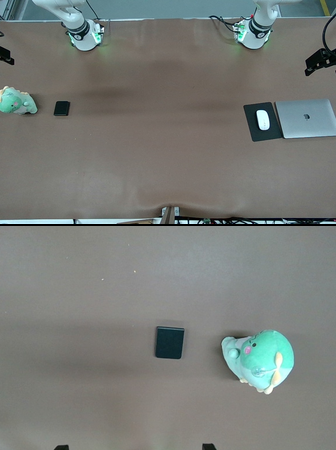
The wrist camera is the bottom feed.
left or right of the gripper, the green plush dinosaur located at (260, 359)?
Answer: right
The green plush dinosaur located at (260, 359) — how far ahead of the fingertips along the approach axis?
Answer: 0.29m
